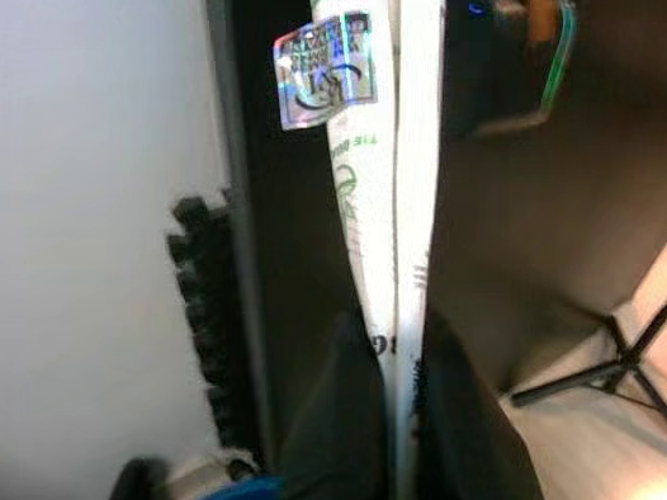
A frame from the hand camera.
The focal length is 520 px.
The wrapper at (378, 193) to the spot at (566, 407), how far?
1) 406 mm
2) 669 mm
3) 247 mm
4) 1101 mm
4

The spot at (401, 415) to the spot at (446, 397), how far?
10 mm

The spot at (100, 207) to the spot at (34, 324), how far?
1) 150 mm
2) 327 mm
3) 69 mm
1

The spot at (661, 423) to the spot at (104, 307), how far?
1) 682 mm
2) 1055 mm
2

